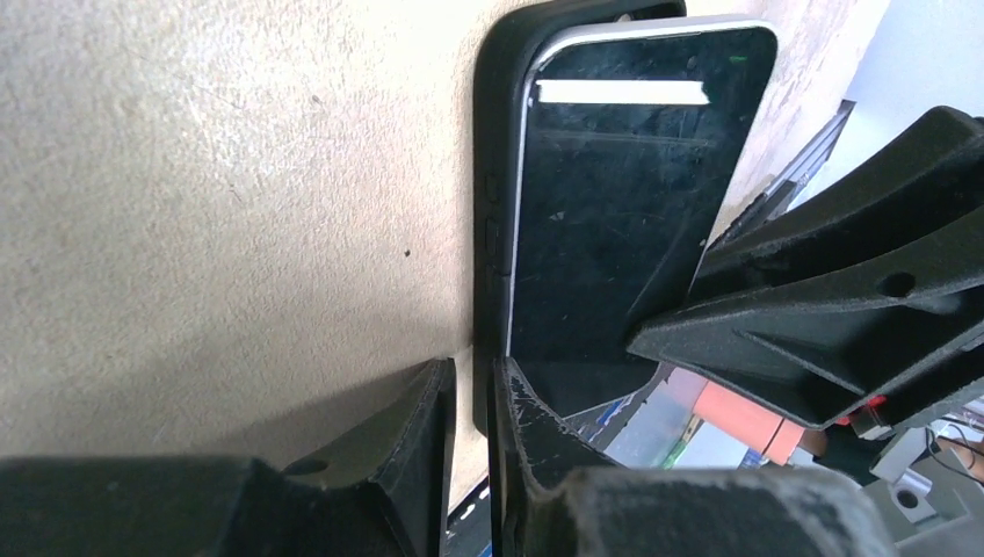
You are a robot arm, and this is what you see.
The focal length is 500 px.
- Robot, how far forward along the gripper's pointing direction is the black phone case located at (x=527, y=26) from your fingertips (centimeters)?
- 2.4 cm
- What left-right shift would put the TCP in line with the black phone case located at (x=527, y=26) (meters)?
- right by 0.013 m
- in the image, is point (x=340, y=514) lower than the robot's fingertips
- yes
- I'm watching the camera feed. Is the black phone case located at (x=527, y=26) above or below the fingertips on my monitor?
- above
